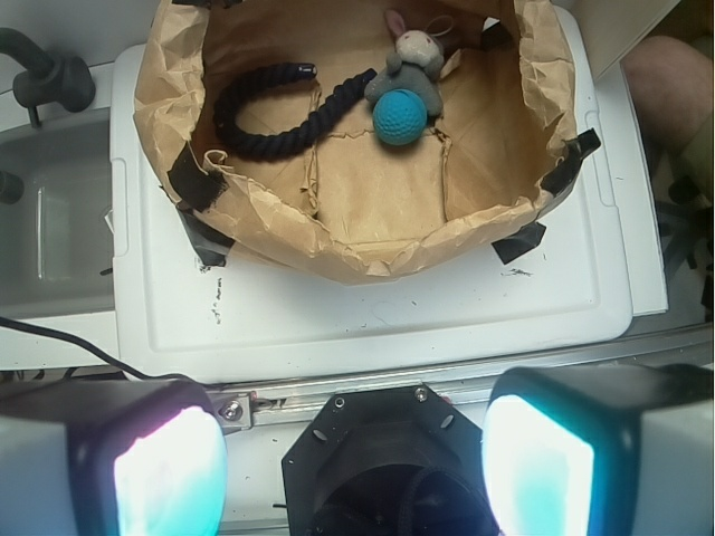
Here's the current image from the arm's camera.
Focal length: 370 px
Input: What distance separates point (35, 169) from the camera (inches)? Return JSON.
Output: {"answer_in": 12.7}
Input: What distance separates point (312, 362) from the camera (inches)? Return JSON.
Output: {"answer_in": 11.0}
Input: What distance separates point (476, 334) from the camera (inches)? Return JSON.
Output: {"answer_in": 11.0}
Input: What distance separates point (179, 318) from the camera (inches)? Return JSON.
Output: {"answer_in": 11.2}
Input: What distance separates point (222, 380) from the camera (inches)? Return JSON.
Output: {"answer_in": 11.0}
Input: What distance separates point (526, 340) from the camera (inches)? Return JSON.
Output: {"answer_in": 11.0}
